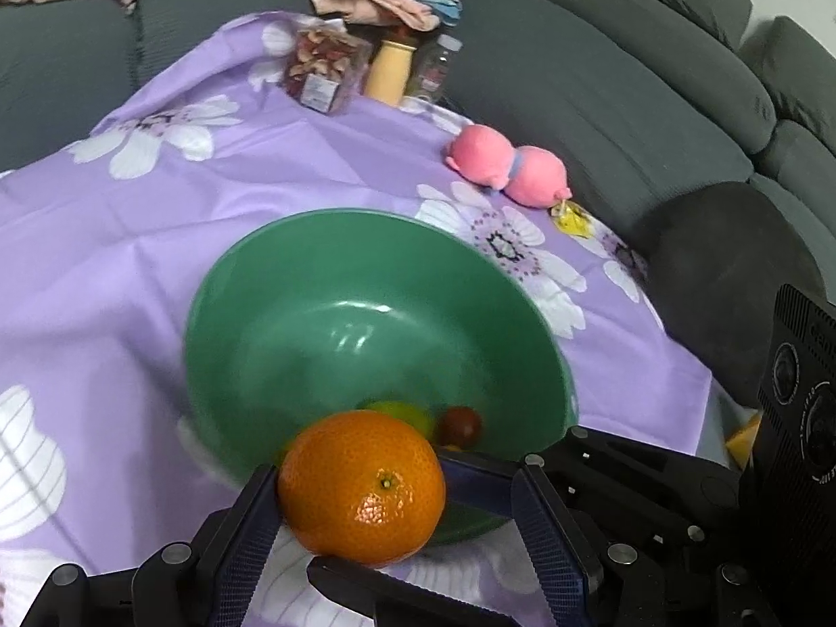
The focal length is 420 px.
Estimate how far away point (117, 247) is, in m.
0.25
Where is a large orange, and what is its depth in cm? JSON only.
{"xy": [362, 485], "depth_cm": 9.8}
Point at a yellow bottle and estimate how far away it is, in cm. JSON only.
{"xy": [391, 68], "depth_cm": 56.8}
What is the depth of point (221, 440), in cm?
15.0
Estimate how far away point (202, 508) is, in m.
0.18
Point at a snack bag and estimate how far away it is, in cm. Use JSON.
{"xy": [324, 68], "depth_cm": 45.7}
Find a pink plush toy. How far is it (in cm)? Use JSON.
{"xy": [506, 166], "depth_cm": 50.6}
